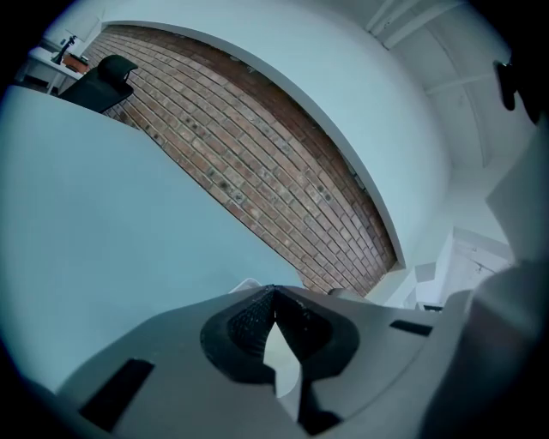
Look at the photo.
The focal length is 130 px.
Operator: farther from camera: point (332, 270) than point (233, 255)? Format: JSON
Robot: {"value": true}
Operator: Tell me the distance from the viewpoint to point (367, 118). (in millimetres) Format: JSON
Robot: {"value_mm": 531}
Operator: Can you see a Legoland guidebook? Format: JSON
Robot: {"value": false}
Operator: Compute the depth of the brick wall at (257, 162) in camera coordinates. (in millimetres) Format: JSON
Robot: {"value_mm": 643}
